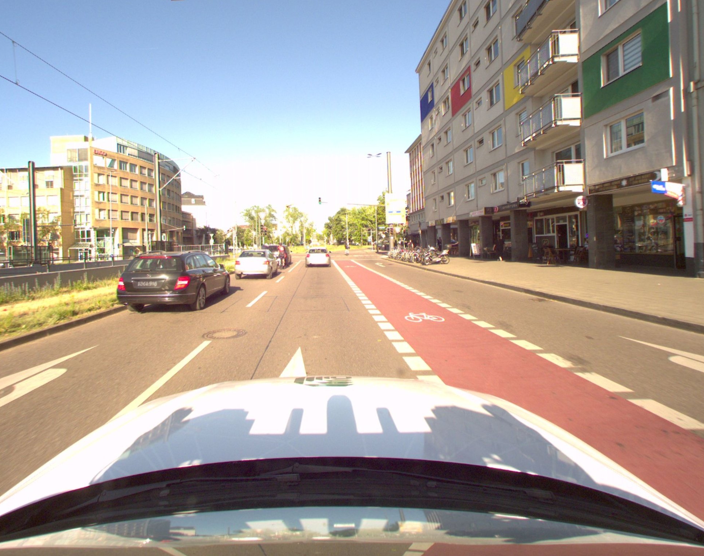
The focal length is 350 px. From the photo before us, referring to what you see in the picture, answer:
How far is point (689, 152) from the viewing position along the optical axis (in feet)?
38.4

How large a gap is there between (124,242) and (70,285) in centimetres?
7058

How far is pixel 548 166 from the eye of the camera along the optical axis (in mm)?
19072

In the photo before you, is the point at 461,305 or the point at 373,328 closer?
the point at 373,328

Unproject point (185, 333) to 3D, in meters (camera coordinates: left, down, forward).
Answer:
(3.01, 0.98, 6.20)

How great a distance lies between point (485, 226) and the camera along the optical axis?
2651 cm

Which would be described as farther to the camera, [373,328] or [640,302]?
[640,302]

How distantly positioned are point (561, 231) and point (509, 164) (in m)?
6.11

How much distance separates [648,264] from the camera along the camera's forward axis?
54.5ft

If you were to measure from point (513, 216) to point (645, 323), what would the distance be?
53.2ft

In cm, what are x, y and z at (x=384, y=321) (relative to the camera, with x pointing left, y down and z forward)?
(-61, 83, 726)

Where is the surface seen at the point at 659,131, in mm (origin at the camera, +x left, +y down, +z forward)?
(-10153, -4870, 12362)

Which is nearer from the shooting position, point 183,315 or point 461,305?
point 183,315

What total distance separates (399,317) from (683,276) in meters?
10.4

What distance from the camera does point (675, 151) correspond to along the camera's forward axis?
12.0m

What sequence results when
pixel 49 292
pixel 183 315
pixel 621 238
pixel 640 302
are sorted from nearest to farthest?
pixel 183 315 < pixel 640 302 < pixel 49 292 < pixel 621 238

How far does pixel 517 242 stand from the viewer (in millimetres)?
22219

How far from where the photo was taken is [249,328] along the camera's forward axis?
257 inches

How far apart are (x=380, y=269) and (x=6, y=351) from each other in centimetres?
1823

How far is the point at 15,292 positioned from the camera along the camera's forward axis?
9.42 metres

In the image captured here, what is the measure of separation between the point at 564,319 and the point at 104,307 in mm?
10080

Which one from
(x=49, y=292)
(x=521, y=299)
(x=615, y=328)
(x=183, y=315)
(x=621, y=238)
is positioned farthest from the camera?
(x=621, y=238)

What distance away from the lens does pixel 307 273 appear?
1941 cm
